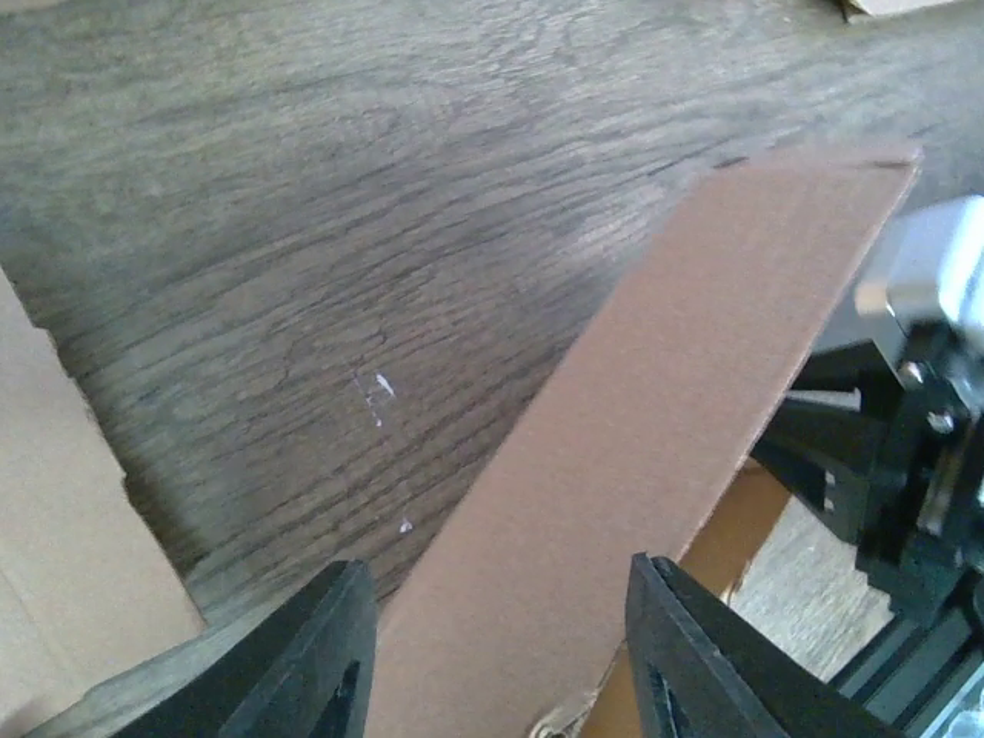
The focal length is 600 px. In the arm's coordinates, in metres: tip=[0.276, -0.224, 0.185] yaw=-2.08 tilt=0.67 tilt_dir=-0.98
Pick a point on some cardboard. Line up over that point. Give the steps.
Cardboard: pixel (94, 600)
Where the gripper would land: (362, 514)
Error right in the image ≈ -0.095 m
Error up in the image ≈ -0.025 m
Image right, in the arm's axes = (cos(yaw), sin(yaw)) = (cos(-2.08), sin(-2.08)) = (-0.487, -0.873)
Image up, in the arm's axes = (-sin(yaw), cos(yaw)) = (0.873, -0.487)
Move = error right × image right + error up × image up = -0.095 × (-0.487, -0.873) + (-0.025) × (0.873, -0.487) = (0.024, 0.095) m
New position = tip + move = (0.276, -0.224) + (0.024, 0.095) = (0.300, -0.129) m
Distance to move = √(0.024² + 0.095²) = 0.098 m
Lined up before moving (within 0.02 m)? 0.098 ≥ 0.02, so no
